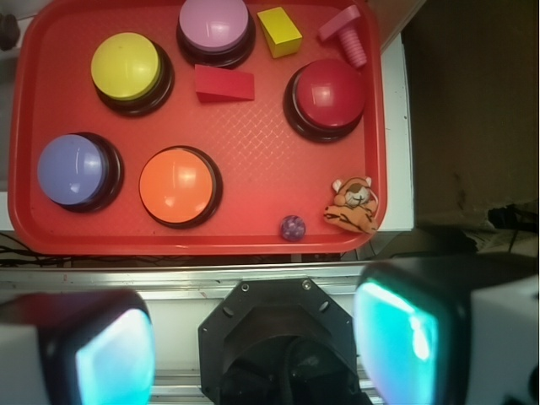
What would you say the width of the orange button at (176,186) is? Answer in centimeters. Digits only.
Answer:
8
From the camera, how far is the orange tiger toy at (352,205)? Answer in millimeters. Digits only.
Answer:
284
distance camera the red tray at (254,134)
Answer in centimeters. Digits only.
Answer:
31
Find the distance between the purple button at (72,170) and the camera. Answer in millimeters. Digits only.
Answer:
269
